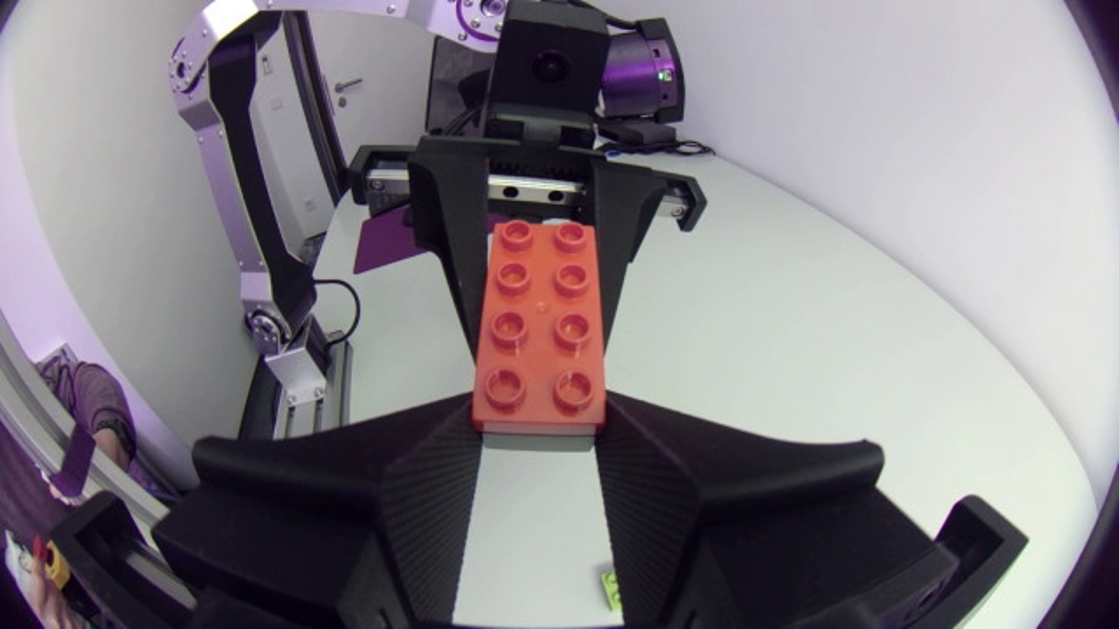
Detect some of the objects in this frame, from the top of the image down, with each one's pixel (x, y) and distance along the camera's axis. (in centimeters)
- white door: [375, 70]; 202.8 cm
- purple mat: [383, 240]; 76.3 cm

